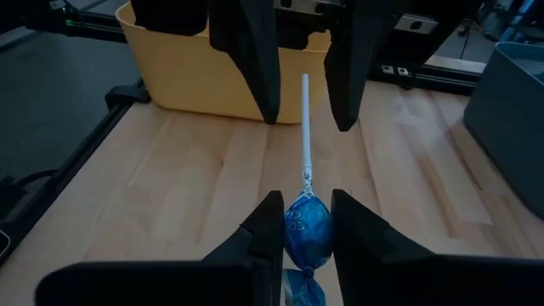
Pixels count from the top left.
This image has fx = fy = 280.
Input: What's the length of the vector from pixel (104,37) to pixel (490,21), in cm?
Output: 495.5
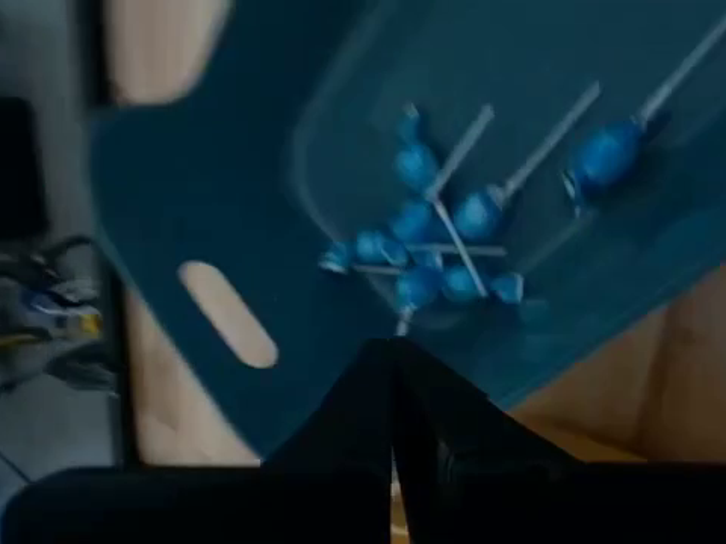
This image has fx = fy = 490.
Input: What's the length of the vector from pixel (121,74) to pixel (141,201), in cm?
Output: 20.1
